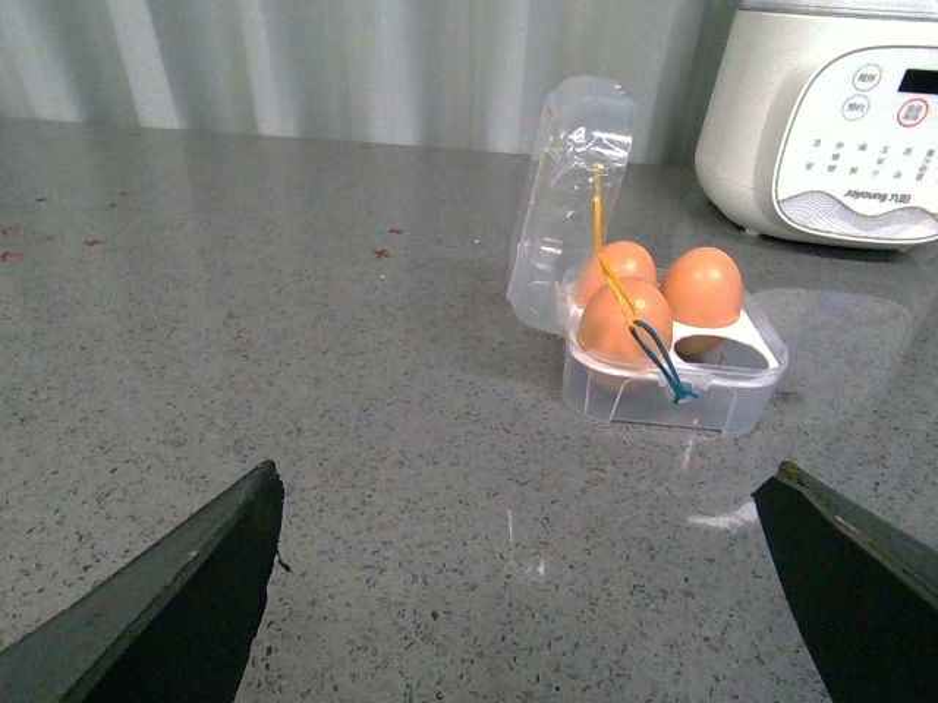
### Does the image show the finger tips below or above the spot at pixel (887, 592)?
Above

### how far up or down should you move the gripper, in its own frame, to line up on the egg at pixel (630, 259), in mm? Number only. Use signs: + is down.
32

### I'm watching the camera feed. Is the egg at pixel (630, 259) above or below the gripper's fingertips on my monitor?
Above

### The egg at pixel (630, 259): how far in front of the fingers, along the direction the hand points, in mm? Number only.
198

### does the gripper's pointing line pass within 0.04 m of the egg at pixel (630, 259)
No

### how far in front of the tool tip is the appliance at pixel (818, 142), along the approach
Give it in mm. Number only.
363

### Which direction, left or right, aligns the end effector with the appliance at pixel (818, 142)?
right

